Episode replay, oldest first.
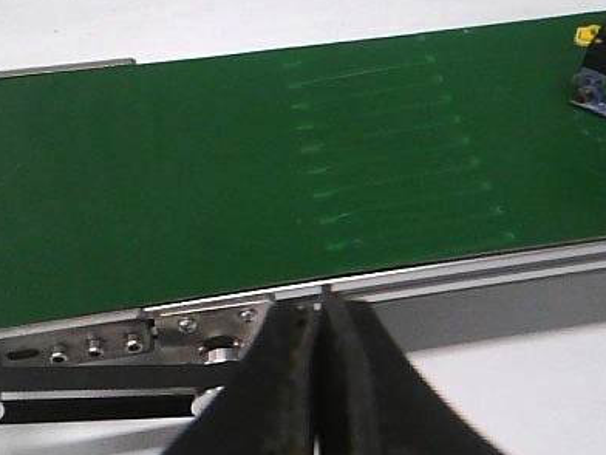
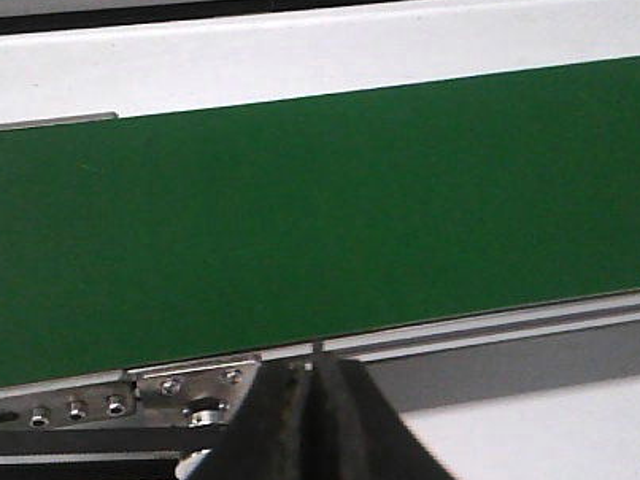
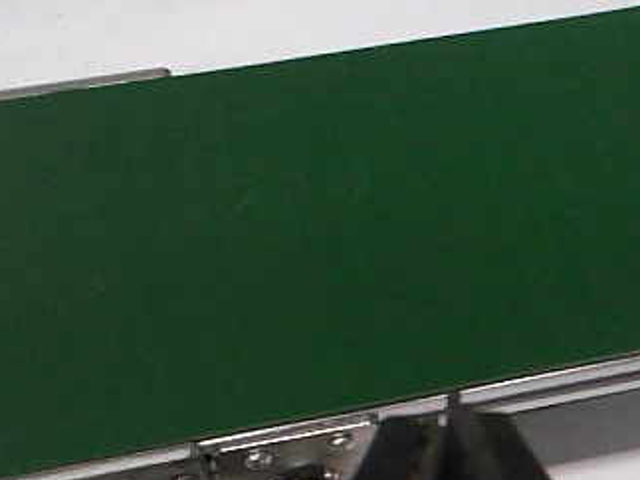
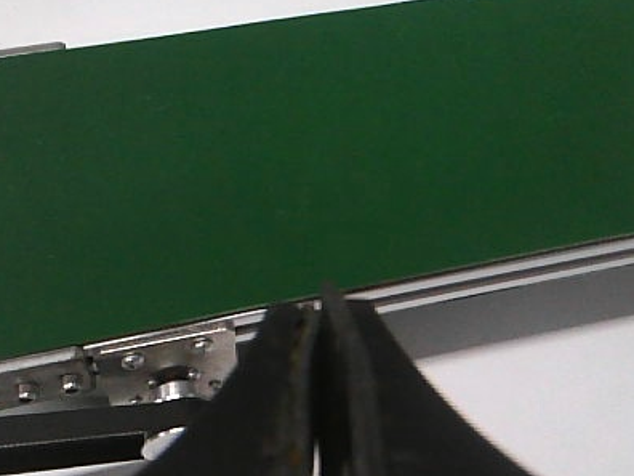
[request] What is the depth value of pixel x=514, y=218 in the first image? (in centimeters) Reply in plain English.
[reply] Looks like 33.0cm.
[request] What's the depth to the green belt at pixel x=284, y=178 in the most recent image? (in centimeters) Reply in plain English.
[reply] Roughly 31.6cm.
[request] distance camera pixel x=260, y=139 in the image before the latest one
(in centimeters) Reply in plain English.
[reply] Close to 35.2cm.
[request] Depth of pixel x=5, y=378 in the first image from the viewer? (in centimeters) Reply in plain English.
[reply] Pixel x=5, y=378 in the first image sits about 29.0cm away.
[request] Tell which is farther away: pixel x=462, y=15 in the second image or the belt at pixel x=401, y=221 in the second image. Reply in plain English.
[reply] Pixel x=462, y=15 in the second image is further away.
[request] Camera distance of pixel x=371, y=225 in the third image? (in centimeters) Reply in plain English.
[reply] 32.5cm, roughly.
